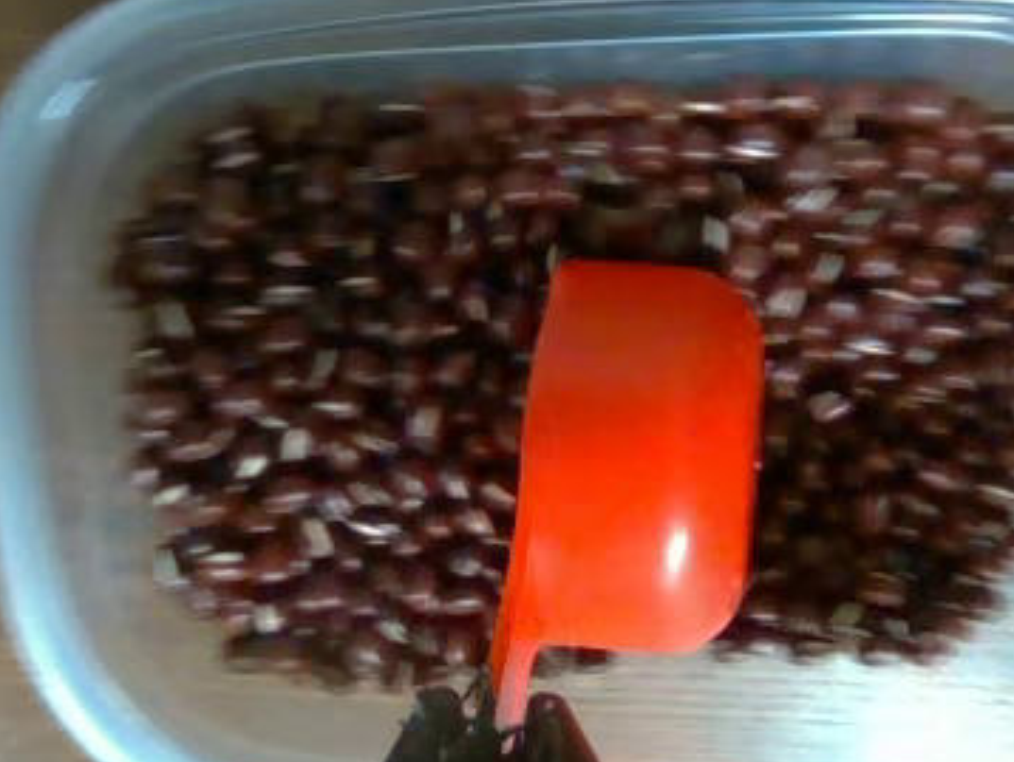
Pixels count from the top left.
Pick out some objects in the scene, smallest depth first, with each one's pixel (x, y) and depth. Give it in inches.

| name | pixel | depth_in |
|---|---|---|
| dark red bean | [219, 565] | 5.5 |
| dark red bean | [273, 562] | 5.6 |
| dark red bean | [318, 590] | 5.6 |
| dark red bean | [417, 590] | 5.7 |
| dark red bean | [465, 599] | 5.7 |
| dark red bean | [463, 644] | 5.7 |
| dark red bean | [281, 652] | 5.7 |

